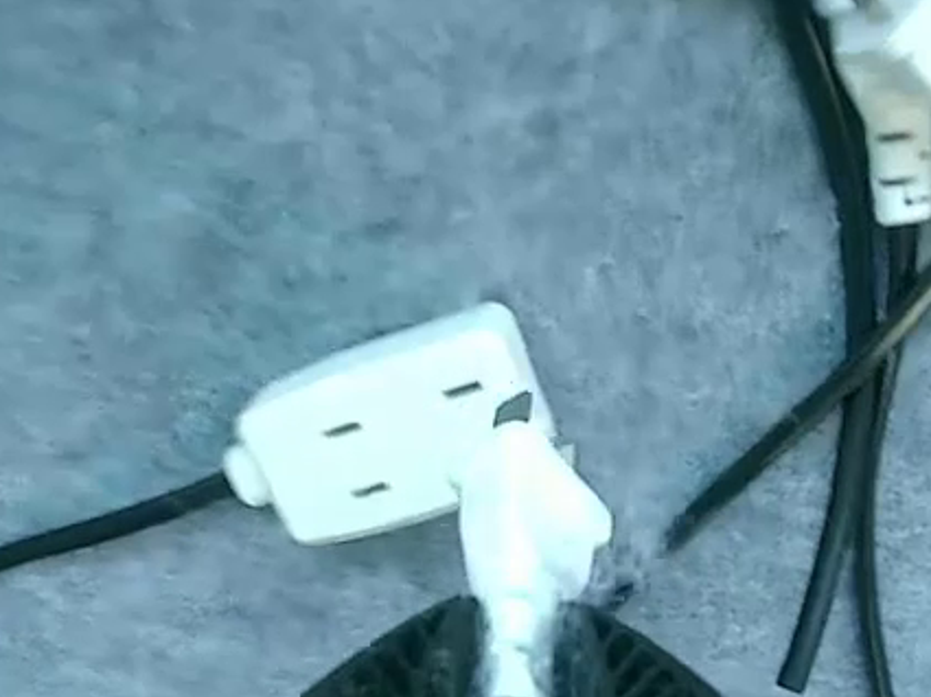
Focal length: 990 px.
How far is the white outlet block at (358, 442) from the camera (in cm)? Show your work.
True span: about 5.8 cm
Edge pixels: (232, 485), (538, 383)
Span in the image = sqrt((538 - 232)^2 + (485 - 383)^2) = 323 px
Depth = focal length * true span / span in the image = 990 * 5.8 / 323 = 17.8 cm
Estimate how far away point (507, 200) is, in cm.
16.9
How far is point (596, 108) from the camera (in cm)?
16.3
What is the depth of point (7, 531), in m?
0.196
